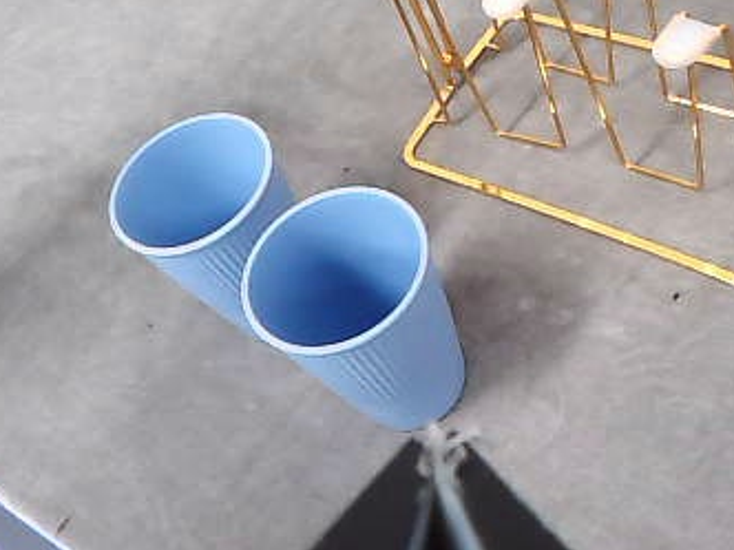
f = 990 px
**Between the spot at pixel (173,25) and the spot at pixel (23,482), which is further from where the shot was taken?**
The spot at pixel (173,25)

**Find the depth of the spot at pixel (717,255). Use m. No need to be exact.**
0.48 m

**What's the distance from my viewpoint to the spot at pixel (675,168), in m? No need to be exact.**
0.51 m

